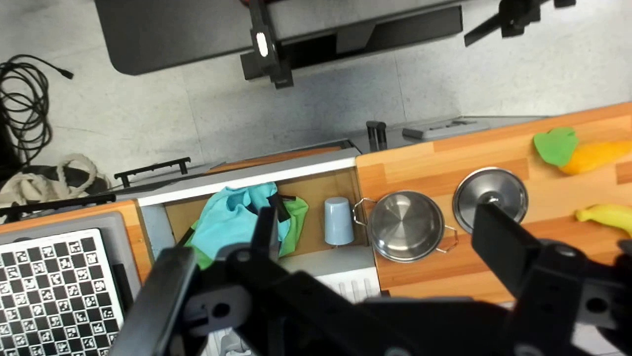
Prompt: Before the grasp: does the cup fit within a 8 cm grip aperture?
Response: Yes.

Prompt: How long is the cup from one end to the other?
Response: Looks like 7.6 cm.

